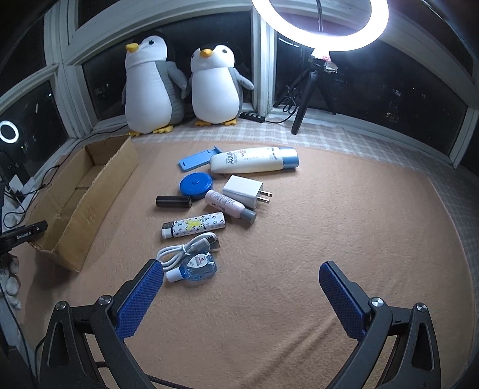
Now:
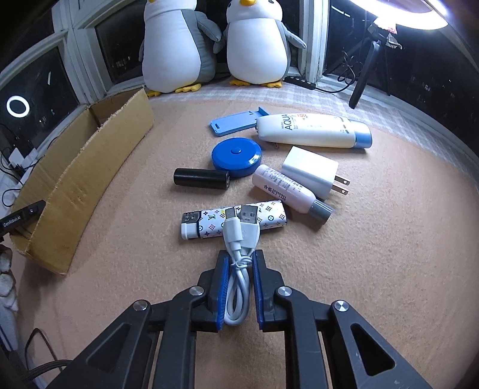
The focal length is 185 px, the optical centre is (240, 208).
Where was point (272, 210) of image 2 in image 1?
[216, 217]
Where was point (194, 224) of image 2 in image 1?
[169, 229]
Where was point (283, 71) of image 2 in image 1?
[237, 111]
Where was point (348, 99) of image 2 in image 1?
[291, 127]
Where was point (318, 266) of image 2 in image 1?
[247, 249]
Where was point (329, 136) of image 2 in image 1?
[260, 164]
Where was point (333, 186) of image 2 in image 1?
[258, 198]
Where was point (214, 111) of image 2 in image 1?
[182, 151]
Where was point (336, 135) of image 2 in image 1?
[267, 162]
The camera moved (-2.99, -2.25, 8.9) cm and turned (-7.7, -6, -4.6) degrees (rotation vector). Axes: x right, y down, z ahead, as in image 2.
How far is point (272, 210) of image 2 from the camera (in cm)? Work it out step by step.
Same point in image 1: (216, 217)
Lens distortion: small
Without the rotation = (216, 217) rotated by (7.7, 6, 4.6) degrees = (236, 191)
Disparity in x = 236 − 272 = -36 px
Pixels from centre = 236 − 240 = -4 px
Depth = (focal length × move right − pixels from centre × move ahead) / disparity = (185 × (-2.99) − (-4) × 8.9) / (-36) = (-553.15 − (-35.6)) / (-36) = -517.55 / (-36) = 14.4 cm
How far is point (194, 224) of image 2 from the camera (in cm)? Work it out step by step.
Same point in image 1: (169, 229)
Lens distortion: small
Without the rotation = (169, 229) rotated by (7.7, 6, 4.6) degrees = (190, 199)
Disparity in y = 199 − 224 = -25 px
Pixels from centre = 199 − 208 = -9 px
Depth = (focal length × move down − pixels from centre × move ahead) / disparity = (185 × (-2.25) − (-9) × 8.9) / (-25) = (-416.25 − (-80.1)) / (-25) = -336.15 / (-25) = 13.4 cm
